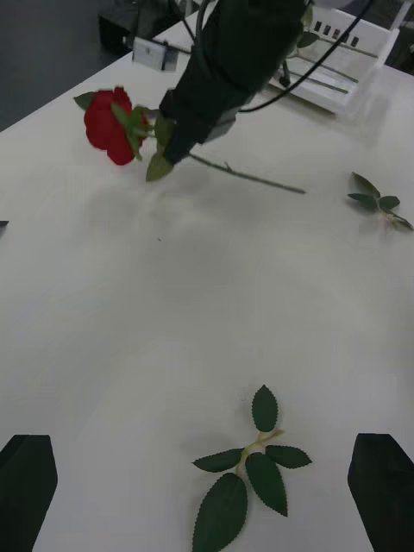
Q: How much distance separates the camera from the surface at x=300, y=86? Roughly is fine.
A: 72 cm.
Q: How much distance separates the camera from the surface at x=376, y=47? Roughly is fine.
A: 81 cm.
Q: How much distance separates the camera from the surface at x=345, y=363? Roughly is fine.
A: 42 cm.
